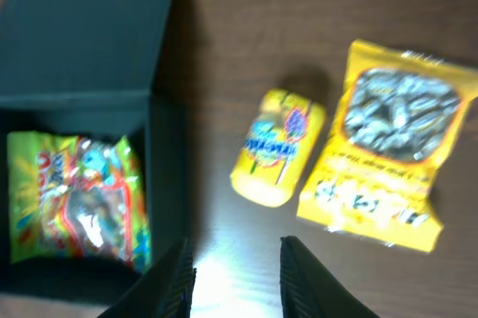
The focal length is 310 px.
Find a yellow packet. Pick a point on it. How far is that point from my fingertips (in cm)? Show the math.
Where the fingertips would meet: at (231, 261), depth ≈ 9.5 cm
Yellow packet: at (411, 92), depth ≈ 25.4 cm
Forward = object depth - fingertip depth = 25.4 - 9.5 = 15.9 cm
Right of the fingertips ≈ 14.7 cm
Down from the fingertips ≈ -8.0 cm
Straight-line distance = √(forward² + right² + down²) = √(15.9² + 14.7² + (-8.0)²) = 23.1 cm
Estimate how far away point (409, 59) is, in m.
0.264
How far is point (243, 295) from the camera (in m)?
0.322
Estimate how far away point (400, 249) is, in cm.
28.8
